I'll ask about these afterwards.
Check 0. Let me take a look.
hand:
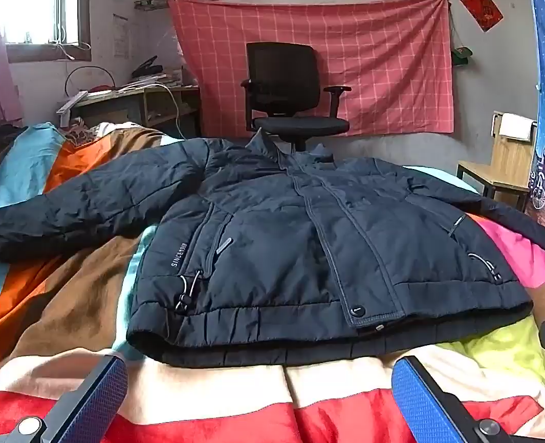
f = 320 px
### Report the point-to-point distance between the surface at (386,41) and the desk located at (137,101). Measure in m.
The distance separating the surface at (386,41) and the desk located at (137,101) is roughly 1.646 meters.

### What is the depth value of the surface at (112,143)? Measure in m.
From the lens, the surface at (112,143) is about 0.744 meters away.

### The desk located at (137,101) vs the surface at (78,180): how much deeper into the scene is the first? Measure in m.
Compared with the surface at (78,180), the desk located at (137,101) is farther from the lens by 0.441 meters.

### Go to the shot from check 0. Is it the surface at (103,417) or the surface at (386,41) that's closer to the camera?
From the camera's viewpoint, the closer of the surface at (103,417) and the surface at (386,41) is the surface at (103,417).

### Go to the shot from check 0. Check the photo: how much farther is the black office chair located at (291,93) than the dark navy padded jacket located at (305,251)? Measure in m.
The camera's distance to the black office chair located at (291,93) is greater than its distance to the dark navy padded jacket located at (305,251) by 1.404 meters.

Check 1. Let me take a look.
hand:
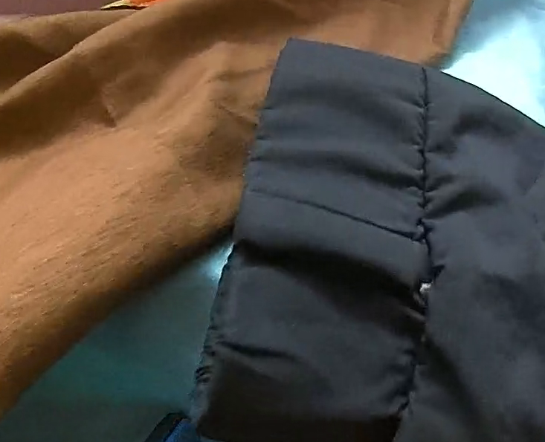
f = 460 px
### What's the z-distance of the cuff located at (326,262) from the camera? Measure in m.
Looking through the camera, the cuff located at (326,262) is about 0.091 meters away.

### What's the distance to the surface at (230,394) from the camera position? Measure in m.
The distance between the lens and the surface at (230,394) is 0.084 meters.

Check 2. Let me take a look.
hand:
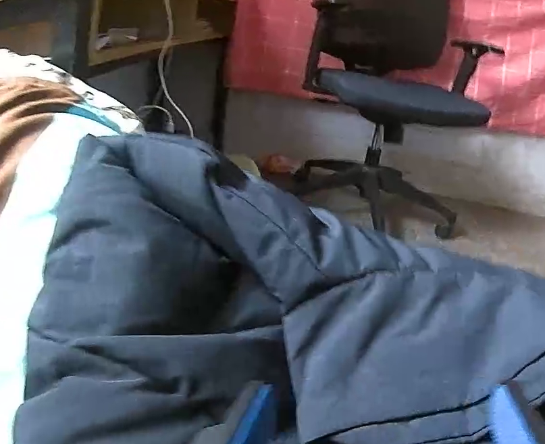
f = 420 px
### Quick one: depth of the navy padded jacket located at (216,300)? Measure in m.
From where the picture was taken, the navy padded jacket located at (216,300) is about 0.183 meters away.

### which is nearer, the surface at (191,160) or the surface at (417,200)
Weighing the surface at (191,160) against the surface at (417,200) for camera distance, the nearer is the surface at (191,160).

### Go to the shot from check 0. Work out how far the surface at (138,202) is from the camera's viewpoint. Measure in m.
As far as I can tell, the surface at (138,202) is 0.526 meters from the camera.

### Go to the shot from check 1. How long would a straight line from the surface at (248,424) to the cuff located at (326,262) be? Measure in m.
The cuff located at (326,262) lies at a distance from the surface at (248,424) of about 0.037 meters.

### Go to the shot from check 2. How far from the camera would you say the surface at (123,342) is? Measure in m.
Looking through the camera, the surface at (123,342) is about 0.151 meters away.

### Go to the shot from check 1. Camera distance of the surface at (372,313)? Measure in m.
The surface at (372,313) lies at roughly 0.090 meters from the camera.

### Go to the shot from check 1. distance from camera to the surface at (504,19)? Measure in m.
The distance between the camera and the surface at (504,19) comes out to 0.283 meters.

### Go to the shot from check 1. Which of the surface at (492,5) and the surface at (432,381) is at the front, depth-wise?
Of the surface at (432,381) and the surface at (492,5), the one nearer the lens is the surface at (432,381).

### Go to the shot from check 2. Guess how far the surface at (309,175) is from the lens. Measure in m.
In camera coordinates, the surface at (309,175) has a depth of 1.603 meters.

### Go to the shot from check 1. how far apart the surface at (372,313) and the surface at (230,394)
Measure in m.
The straight-line distance between the surface at (372,313) and the surface at (230,394) is 0.033 meters.

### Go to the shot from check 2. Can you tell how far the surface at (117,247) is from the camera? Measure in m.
Looking through the camera, the surface at (117,247) is about 0.181 meters away.

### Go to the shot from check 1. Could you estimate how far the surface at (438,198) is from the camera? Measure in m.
The camera is separated from the surface at (438,198) by 0.103 meters.

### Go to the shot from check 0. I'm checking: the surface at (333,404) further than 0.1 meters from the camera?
yep

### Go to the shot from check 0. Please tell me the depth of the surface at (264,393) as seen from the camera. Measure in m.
The range from the camera to the surface at (264,393) is 0.244 meters.

